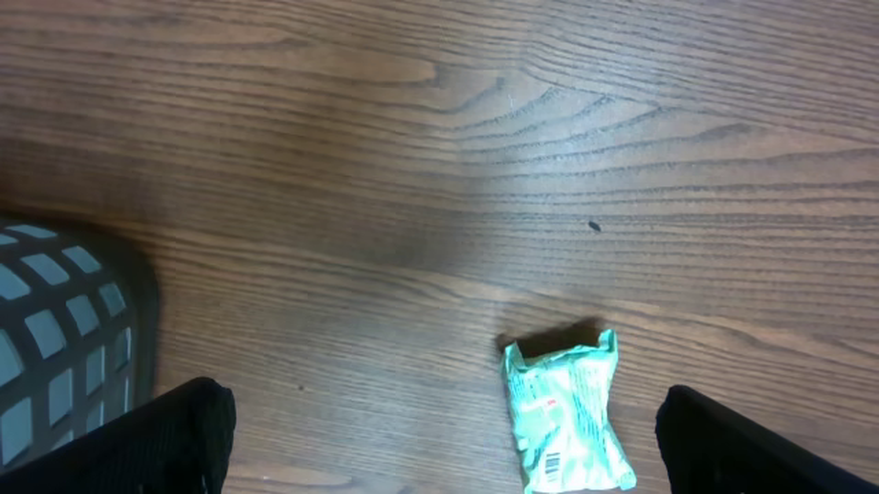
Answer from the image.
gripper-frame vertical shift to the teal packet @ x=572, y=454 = down by 17 centimeters
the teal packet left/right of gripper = right
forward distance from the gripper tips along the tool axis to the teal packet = 13 centimeters
